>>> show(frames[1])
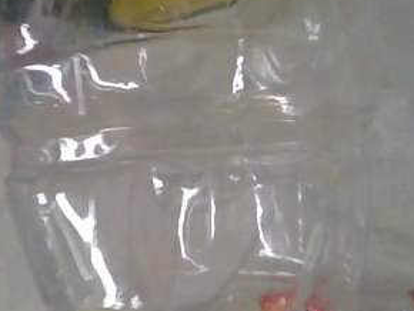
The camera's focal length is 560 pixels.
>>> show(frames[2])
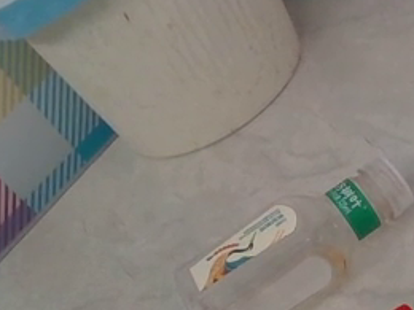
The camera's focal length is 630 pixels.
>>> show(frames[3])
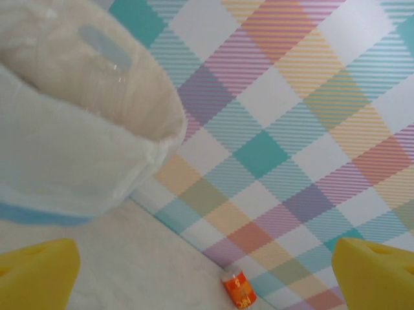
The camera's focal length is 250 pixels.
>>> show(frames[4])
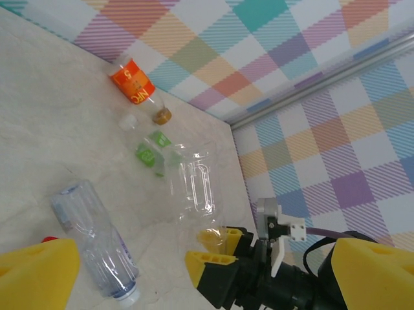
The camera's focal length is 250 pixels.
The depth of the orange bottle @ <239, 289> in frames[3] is 622 mm.
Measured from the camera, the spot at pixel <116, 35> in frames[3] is 381 mm away.
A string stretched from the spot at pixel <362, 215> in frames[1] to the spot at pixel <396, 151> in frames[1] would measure 63 mm.
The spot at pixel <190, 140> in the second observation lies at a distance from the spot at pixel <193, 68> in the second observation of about 81 mm.
